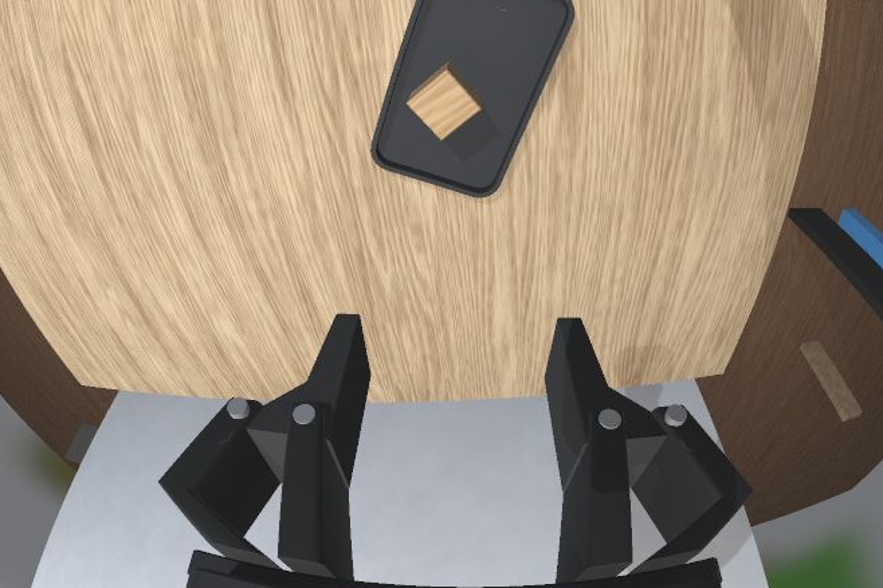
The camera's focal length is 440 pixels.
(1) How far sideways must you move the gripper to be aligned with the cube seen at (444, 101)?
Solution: For the cube seen at (444, 101): 1.3 centimetres left.
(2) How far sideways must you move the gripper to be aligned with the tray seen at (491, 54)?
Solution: For the tray seen at (491, 54): 2.3 centimetres right.
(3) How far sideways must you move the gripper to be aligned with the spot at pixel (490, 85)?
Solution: For the spot at pixel (490, 85): 2.2 centimetres right.
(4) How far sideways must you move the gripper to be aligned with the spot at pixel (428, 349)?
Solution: For the spot at pixel (428, 349): 4.1 centimetres left.
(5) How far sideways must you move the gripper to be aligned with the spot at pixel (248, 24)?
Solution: For the spot at pixel (248, 24): 17.7 centimetres left.
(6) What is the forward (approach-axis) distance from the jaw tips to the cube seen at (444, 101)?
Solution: That'd be 23.5 centimetres.
